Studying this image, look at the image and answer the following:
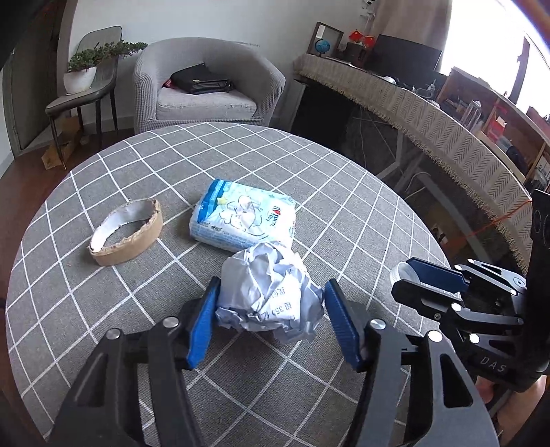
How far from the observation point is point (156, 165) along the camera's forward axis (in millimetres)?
189

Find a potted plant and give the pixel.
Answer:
[83, 72]

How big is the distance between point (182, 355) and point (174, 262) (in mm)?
79

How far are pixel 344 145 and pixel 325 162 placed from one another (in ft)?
4.830

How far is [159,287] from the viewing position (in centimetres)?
11.6

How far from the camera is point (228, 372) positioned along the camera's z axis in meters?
0.095

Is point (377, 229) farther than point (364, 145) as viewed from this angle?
No

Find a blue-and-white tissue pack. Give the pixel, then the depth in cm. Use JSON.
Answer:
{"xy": [244, 220], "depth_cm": 14.6}

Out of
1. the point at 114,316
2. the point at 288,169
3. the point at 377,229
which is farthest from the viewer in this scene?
the point at 288,169

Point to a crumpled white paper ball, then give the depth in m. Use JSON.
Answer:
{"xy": [268, 296], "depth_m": 0.096}

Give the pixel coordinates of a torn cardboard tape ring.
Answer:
(127, 234)

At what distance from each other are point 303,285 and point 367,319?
40 mm

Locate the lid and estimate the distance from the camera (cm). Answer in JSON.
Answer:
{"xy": [400, 272], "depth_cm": 13.3}

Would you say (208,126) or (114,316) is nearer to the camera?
(114,316)

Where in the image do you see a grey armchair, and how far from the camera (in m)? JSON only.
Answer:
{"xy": [205, 105], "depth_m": 0.778}

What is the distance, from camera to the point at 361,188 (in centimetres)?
26.4

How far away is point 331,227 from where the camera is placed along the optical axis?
0.637 ft

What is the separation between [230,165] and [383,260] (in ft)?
0.606

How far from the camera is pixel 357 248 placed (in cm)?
18.5

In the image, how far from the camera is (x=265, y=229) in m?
0.145

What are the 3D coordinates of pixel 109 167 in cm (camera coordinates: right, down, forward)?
(-17.2, -6.4, 16.5)

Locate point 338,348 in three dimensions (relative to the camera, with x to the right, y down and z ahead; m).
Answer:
(0.043, 0.079, 0.119)

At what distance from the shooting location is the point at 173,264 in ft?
0.423
